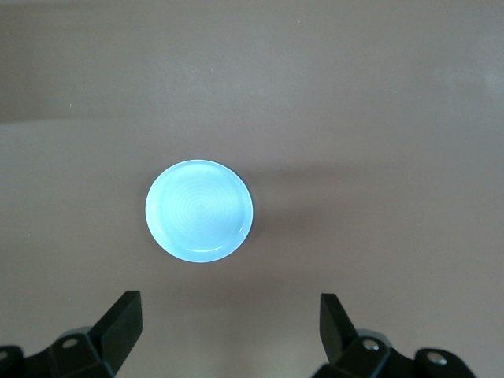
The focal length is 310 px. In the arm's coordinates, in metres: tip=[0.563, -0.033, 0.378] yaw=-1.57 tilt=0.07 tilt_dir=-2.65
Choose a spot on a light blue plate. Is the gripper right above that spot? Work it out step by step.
Light blue plate: pixel (199, 211)
Spot straight below the gripper: (238, 186)
Offset right in the image ≈ -0.069 m
Offset up in the image ≈ -0.046 m
Image right, in the arm's axes = (cos(yaw), sin(yaw)) = (cos(-1.57), sin(-1.57)) = (0.001, -1.000)
Image up, in the arm's axes = (-sin(yaw), cos(yaw)) = (1.000, 0.001)
Move = offset right × image right + offset up × image up = -0.069 × (0.001, -1.000) + (-0.046) × (1.000, 0.001) = (-0.046, 0.069) m
New position = tip + move = (0.563, -0.033) + (-0.046, 0.069) = (0.517, 0.036) m
Distance to move = √((-0.046)² + 0.069²) = 0.083 m
Lined up (within 0.02 m)? 0.083 ≥ 0.02, so no
